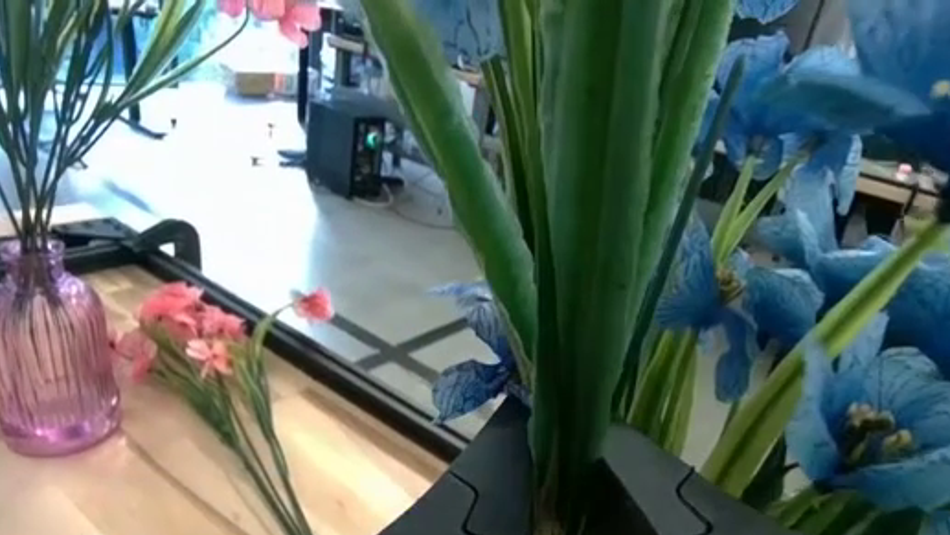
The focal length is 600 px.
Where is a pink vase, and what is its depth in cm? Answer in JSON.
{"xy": [43, 318], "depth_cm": 34.1}
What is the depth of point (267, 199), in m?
3.323
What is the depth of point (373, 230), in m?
3.188
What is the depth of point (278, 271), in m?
2.562
